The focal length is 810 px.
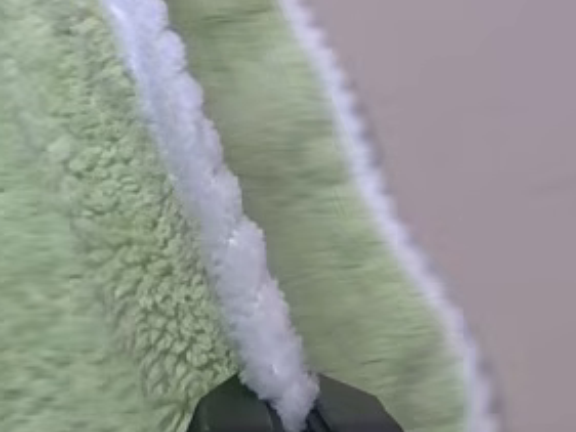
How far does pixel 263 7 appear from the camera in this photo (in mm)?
211

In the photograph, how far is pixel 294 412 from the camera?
0.082 m

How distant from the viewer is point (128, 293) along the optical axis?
0.113 meters

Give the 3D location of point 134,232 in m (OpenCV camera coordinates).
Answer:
(-0.022, 0.002, 0.114)

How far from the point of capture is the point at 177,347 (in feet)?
0.342

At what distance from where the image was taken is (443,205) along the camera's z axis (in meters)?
0.232

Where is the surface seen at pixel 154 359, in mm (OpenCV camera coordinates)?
(-18, 20, 108)

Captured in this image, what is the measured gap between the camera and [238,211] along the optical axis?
0.096 m

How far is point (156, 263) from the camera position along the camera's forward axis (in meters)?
0.110

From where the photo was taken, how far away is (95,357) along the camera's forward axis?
12.0 centimetres

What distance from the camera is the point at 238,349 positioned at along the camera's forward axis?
0.089 meters
